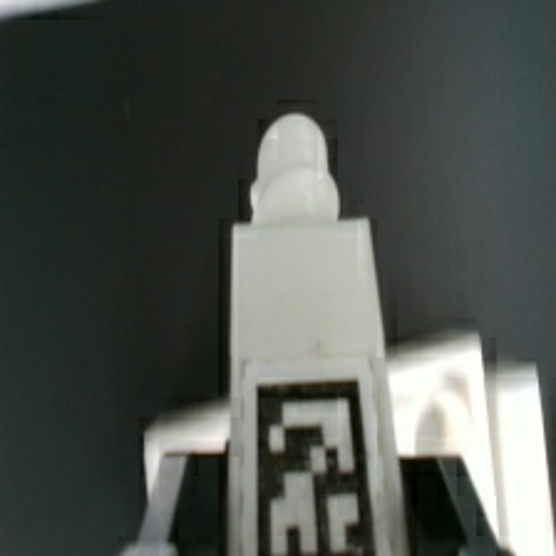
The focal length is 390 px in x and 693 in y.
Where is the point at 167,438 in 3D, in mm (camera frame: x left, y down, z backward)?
(57, 46, -197)

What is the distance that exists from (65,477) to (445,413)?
0.20 meters

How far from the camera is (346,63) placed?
0.23 meters

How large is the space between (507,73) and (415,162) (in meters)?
0.07

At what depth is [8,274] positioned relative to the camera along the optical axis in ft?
0.69

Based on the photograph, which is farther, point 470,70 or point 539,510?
point 470,70

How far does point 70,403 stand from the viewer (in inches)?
8.20

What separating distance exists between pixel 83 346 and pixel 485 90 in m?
0.24

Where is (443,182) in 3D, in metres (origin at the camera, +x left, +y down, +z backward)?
(-0.093, -0.030, -0.227)

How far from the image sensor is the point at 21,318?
20.9 centimetres

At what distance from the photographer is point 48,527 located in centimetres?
20.5

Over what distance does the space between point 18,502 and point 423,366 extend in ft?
0.69

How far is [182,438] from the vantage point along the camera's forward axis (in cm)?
19.7

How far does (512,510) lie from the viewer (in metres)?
0.19

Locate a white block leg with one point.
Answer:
[311, 286]

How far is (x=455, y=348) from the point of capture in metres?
0.20
